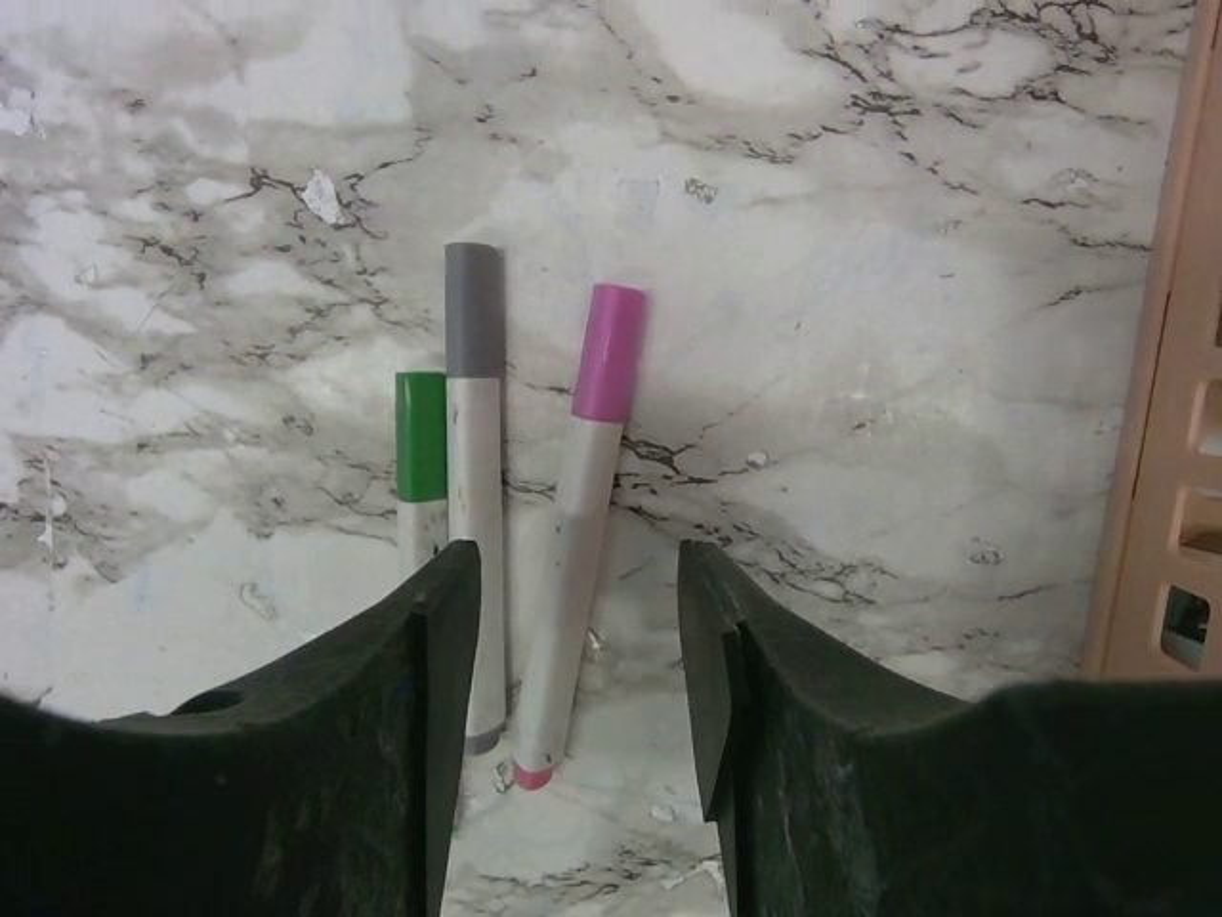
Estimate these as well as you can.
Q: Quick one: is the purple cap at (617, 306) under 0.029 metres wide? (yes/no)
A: Yes
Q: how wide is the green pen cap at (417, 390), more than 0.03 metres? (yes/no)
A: No
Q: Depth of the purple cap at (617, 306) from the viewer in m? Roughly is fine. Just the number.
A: 0.17
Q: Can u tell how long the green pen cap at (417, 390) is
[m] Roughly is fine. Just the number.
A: 0.03
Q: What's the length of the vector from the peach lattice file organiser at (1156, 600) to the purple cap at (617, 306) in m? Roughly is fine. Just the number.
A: 0.13
